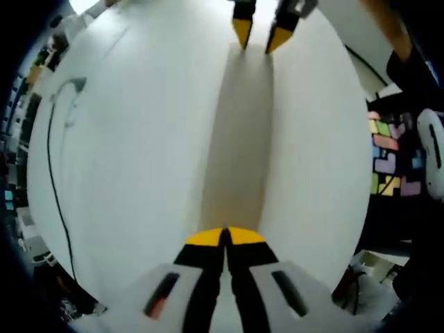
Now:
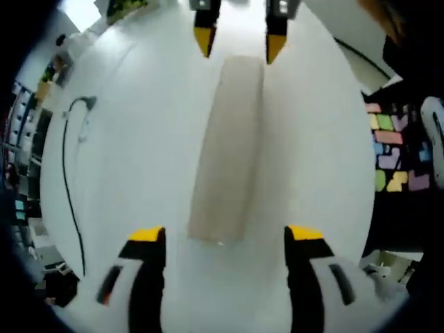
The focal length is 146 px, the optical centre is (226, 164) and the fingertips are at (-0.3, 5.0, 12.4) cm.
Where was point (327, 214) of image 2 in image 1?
[324, 215]
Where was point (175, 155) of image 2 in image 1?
[173, 149]
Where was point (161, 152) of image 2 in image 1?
[157, 145]
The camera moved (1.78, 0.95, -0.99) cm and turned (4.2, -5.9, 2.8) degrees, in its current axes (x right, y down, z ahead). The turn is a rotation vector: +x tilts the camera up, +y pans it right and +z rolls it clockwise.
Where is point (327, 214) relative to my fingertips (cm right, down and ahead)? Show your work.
In image 1: (324, 215)
Lens distortion: noticeable, but triangulation still works here
Corrected for the turn = (324, 215) rotated by (-4.2, 5.9, -2.8) degrees = (354, 226)
Shift in x = 354 - 327 = 27 px
Pixels from centre = 354 - 226 = 128 px
Depth = (focal length * move right - pixels from centre * move ahead) / shift = (146 * 1.78 - 128 * (-0.99)) / 27 = (259.88 - (-126.72)) / 27 = 386.6 / 27 = 14.3 cm
Right of the camera ~ 12.9 cm
Down from the camera ~ 6.3 cm
Offset = (right, down, depth) - fingertips = (12.9, 6.3, 14.3) - (-0.3, 5.0, 12.4) = (13.2, 1.3, 1.9) cm
Between the fingers? no
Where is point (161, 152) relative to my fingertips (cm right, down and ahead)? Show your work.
In image 1: (157, 145)
Lens distortion: too large to triangulate
Estimated depth ~ 17.5 cm
Right of the camera ~ -8.3 cm
Down from the camera ~ -1.6 cm
Offset = (right, down, depth) - fingertips = (-8.3, -1.6, 17.5) - (-0.3, 5.0, 12.4) = (-8.0, -6.6, 5.1) cm
Between the fingers? no
